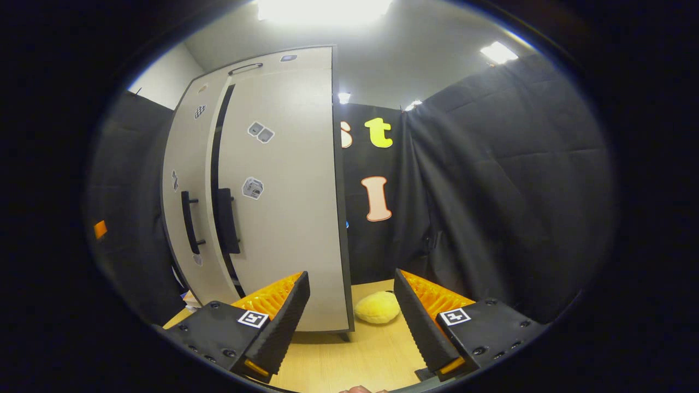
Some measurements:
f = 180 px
Camera-wise, pixel [313, 325] or pixel [233, 166], which is closer? Reply in plain English.
Depth-wise, of pixel [313, 325] and pixel [233, 166], the nearer is pixel [233, 166].
Camera-wise, pixel [372, 299] or pixel [422, 256], which is closer? Reply in plain English.
Depth-wise, of pixel [372, 299] and pixel [422, 256], the nearer is pixel [372, 299].
Camera-wise, pixel [314, 301] or pixel [390, 127], which is closer? Reply in plain English.
Depth-wise, of pixel [314, 301] and pixel [390, 127], the nearer is pixel [314, 301].
What's the z-distance of pixel [265, 244] from the camera? Reply in plain English.
In camera coordinates, pixel [265, 244] has a depth of 29 centimetres.
